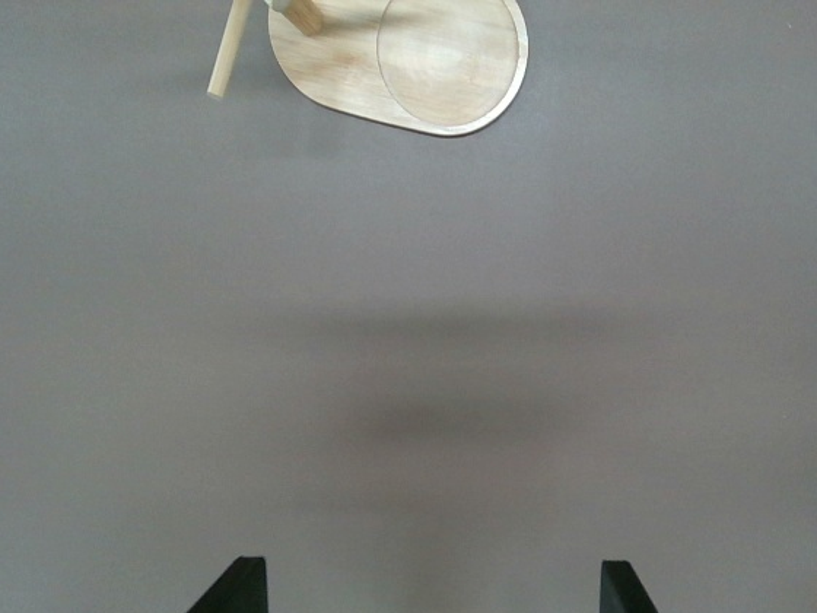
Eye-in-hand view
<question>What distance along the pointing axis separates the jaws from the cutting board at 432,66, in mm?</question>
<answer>338 millimetres along the approach axis.</answer>
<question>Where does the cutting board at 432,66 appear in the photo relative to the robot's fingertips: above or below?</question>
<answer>The cutting board at 432,66 appears above the robot's fingertips in the photo.</answer>
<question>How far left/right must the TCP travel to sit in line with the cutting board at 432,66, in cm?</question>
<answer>Estimate: 2.3 centimetres left.</answer>
